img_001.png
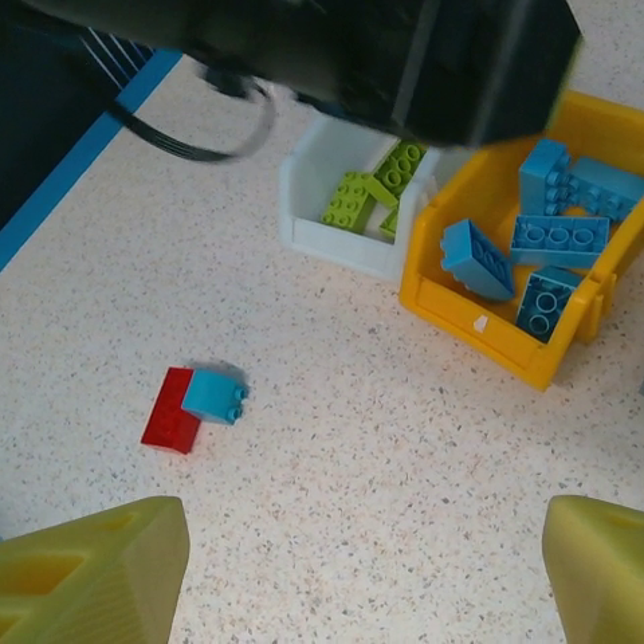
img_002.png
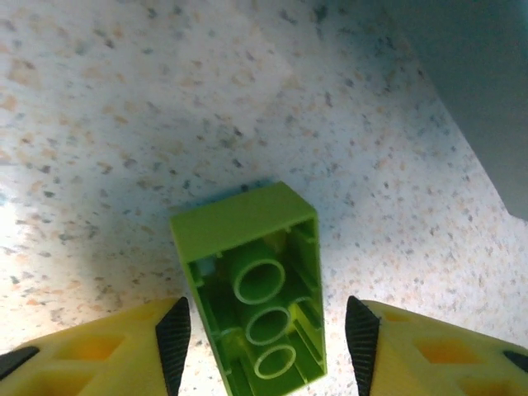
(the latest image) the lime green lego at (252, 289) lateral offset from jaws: Left by 0.4 cm
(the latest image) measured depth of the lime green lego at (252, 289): 8.1 cm
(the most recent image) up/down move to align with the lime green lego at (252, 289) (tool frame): Up by 1.6 cm
